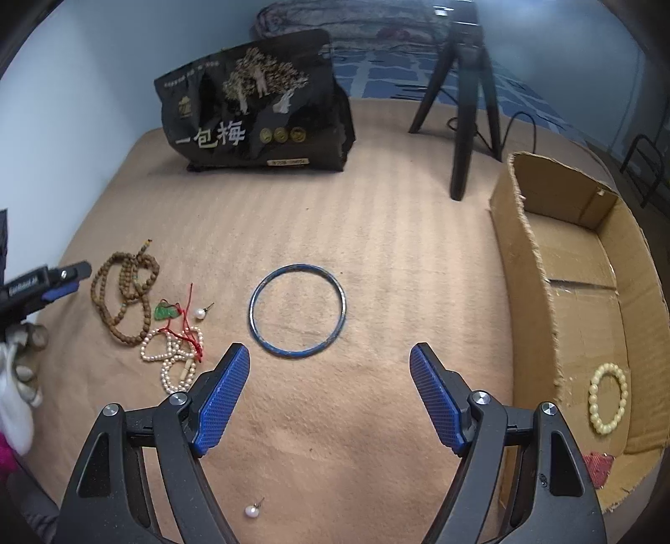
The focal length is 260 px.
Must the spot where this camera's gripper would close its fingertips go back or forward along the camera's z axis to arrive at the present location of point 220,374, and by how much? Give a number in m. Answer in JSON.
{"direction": "back", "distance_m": 0.042}

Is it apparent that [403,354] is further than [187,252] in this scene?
No

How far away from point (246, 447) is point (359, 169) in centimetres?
26.6

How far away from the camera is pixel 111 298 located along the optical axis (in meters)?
0.213

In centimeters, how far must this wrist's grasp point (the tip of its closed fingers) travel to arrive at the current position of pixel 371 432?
6.1

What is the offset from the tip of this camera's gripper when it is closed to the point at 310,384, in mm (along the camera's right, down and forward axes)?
(-13, 31, 24)

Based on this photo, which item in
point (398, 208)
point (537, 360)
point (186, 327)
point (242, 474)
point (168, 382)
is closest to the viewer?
point (537, 360)

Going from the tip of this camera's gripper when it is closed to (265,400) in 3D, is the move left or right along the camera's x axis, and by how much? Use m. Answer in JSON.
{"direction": "left", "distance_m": 0.042}

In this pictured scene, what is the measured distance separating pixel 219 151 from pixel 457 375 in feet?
1.043

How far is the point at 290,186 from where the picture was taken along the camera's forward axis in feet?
0.824

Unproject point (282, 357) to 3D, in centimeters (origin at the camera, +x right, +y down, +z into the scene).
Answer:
(-3.1, 5.3, 16.5)

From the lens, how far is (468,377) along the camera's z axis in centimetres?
14.0

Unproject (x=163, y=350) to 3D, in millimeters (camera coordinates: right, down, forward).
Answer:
(-138, 60, 177)

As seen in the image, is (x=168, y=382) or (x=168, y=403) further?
(x=168, y=382)

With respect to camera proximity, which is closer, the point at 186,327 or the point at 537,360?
the point at 537,360

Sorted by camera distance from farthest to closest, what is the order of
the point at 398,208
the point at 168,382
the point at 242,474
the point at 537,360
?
the point at 398,208
the point at 168,382
the point at 242,474
the point at 537,360

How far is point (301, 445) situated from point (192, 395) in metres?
0.092

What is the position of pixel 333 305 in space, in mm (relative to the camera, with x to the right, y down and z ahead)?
(3, 19, 179)

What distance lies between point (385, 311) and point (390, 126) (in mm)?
262

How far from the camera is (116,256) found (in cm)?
23.6

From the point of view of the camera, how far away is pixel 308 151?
0.236 meters

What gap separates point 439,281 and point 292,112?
200 mm

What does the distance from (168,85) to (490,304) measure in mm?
407

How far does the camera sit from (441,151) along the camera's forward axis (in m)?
0.260

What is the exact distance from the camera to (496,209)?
0.181 meters

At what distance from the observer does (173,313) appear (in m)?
0.193

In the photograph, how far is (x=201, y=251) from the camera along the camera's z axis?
0.224 metres
